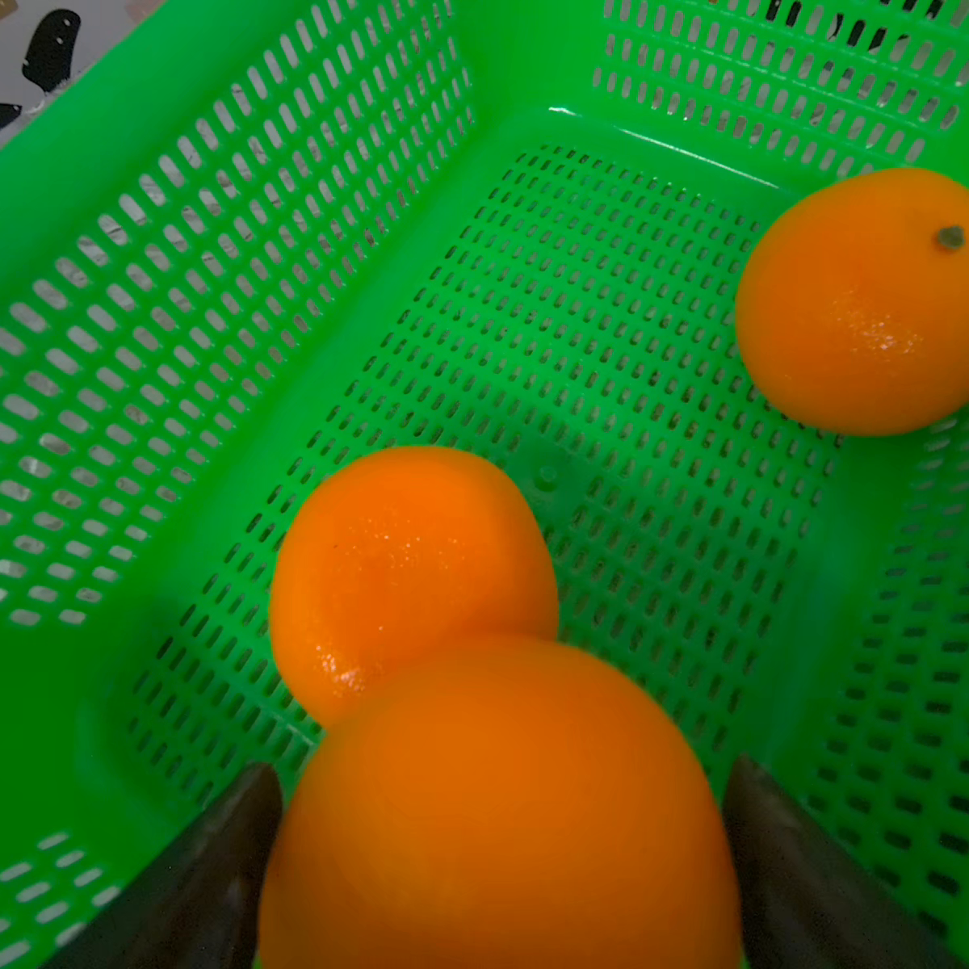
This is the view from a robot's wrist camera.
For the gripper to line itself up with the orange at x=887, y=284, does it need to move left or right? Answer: Right.
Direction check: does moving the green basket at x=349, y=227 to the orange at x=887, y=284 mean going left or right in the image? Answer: Right.
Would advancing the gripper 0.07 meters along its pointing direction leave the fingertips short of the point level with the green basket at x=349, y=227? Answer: Yes.
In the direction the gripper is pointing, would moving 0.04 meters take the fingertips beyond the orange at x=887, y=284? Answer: No.
